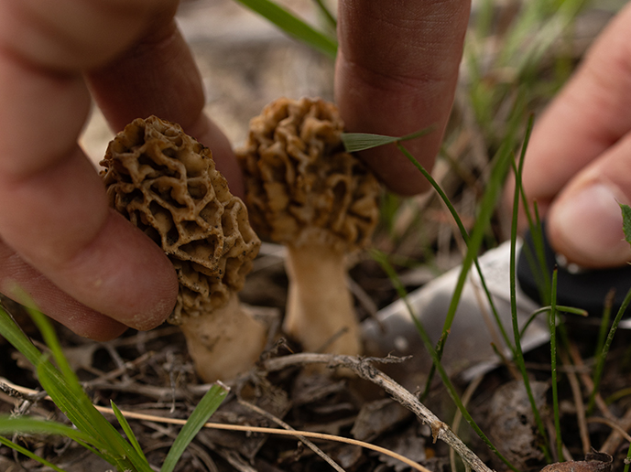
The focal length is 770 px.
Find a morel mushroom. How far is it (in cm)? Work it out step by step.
Pixel: (191, 238)
Edge pixels: (139, 119), (244, 370)
Size in pixels = √((244 − 139)² + (370 − 119)²) = 272 px
True size ≈ 6.2 cm
Distance from the camera = focal length × true size / size in pixels = 770 × 6.2 / 272 = 17.6 cm
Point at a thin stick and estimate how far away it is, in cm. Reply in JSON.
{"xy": [450, 441], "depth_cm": 16.4}
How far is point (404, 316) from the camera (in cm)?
23.5
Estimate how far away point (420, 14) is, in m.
0.170
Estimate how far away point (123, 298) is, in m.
0.154
